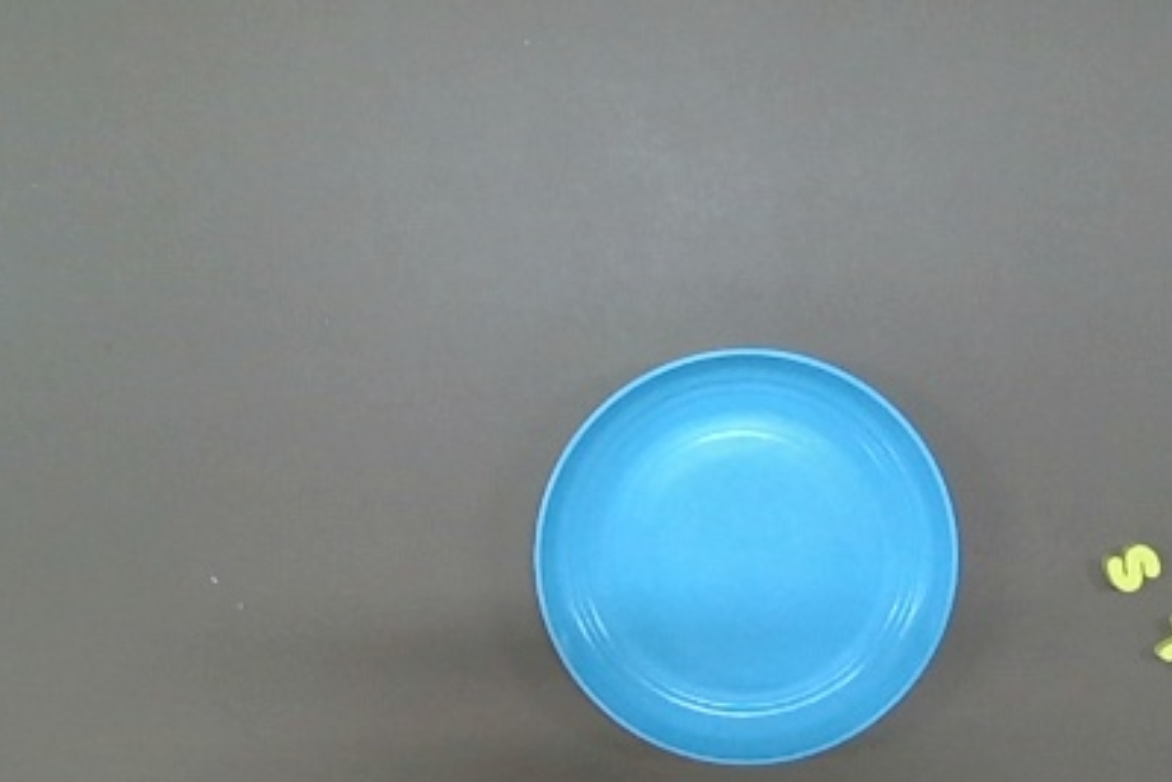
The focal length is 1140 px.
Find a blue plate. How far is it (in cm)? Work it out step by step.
Location: (745, 540)
Edge pixels: (537, 556), (956, 556)
Apparent size = 956 - 537 = 419 px
Real size ≈ 19.6 cm
Distance = focal length * real size / apparent size = 1140 * 19.6 / 419 = 53.3 cm
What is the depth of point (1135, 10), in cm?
52.7
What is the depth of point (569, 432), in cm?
55.3
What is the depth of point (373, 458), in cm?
55.6
